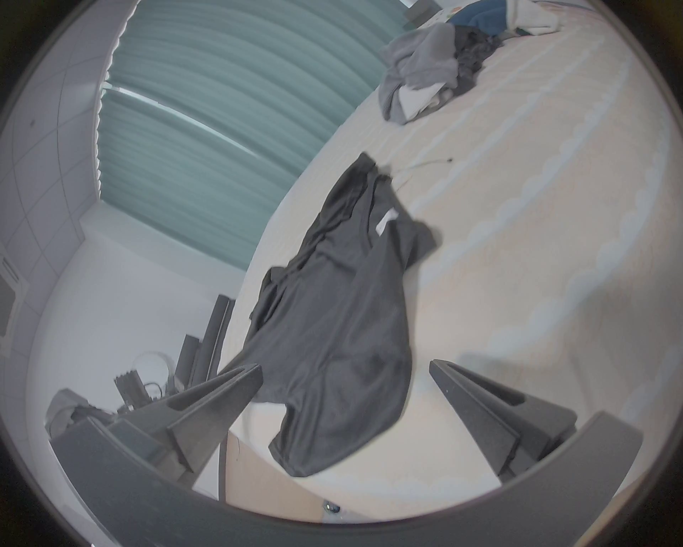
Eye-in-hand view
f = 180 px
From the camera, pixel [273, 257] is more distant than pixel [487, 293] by 54.8cm.
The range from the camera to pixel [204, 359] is 165.4cm.
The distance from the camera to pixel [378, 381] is 12.6cm.
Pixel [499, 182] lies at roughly 11.4cm from the camera.
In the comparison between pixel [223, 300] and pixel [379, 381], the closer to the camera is pixel [379, 381].
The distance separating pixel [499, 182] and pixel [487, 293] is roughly 9.8cm.
